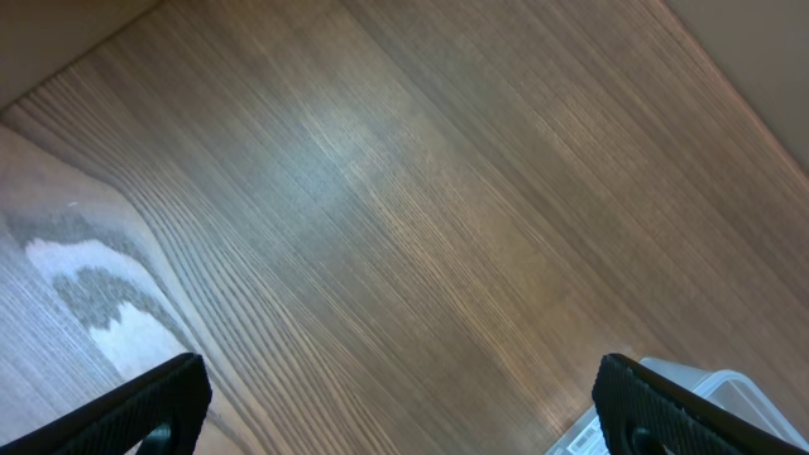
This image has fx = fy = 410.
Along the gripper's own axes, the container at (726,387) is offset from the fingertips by 0.246 m right, 0.174 m down and 0.156 m forward.
